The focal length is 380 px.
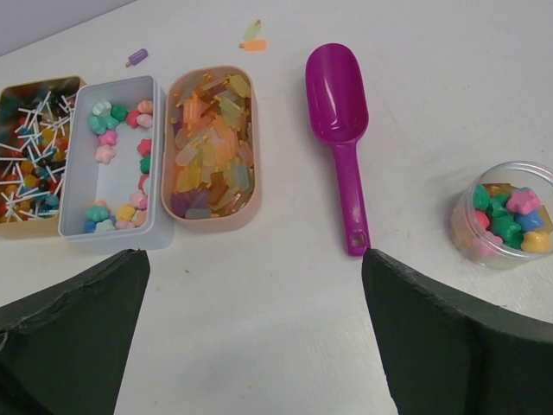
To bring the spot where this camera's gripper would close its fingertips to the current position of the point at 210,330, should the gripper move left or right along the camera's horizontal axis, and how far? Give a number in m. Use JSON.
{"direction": "left", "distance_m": 0.056}

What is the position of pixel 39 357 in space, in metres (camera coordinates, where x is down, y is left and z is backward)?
(0.031, 0.050, -0.074)

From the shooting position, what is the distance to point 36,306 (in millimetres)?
84

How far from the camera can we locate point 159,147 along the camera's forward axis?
0.39 meters

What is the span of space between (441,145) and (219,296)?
0.929 feet

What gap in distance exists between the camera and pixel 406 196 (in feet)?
1.29

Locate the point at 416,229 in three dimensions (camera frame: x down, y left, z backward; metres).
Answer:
(0.022, -0.138, -0.379)

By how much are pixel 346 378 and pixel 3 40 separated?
651mm

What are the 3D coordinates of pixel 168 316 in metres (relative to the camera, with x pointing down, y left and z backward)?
(0.112, 0.111, -0.378)

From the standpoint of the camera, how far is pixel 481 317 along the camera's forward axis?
3.20 inches

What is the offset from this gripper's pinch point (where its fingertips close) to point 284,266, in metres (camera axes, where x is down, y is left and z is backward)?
(0.040, -0.017, -0.233)

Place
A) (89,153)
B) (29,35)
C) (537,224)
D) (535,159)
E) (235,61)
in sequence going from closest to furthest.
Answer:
(537,224), (535,159), (89,153), (235,61), (29,35)

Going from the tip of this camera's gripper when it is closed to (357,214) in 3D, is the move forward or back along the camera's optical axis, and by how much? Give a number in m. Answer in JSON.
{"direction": "forward", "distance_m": 0.213}

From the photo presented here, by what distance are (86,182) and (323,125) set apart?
275 mm

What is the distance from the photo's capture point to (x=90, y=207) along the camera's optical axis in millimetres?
420

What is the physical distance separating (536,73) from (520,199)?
0.18 metres

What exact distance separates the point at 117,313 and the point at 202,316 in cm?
26.9

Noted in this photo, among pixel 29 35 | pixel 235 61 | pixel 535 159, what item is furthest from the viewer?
pixel 29 35

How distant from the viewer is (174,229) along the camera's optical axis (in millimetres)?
408

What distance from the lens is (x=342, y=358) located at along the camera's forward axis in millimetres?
344

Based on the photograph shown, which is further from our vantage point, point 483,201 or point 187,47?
point 187,47

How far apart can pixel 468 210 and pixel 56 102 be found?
1.631ft

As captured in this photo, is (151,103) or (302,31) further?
(302,31)

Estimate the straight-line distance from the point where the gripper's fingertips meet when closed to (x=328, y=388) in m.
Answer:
0.24

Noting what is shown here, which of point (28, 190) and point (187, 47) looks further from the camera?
point (187, 47)

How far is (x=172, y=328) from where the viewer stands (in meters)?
0.37

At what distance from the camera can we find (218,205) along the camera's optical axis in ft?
1.27
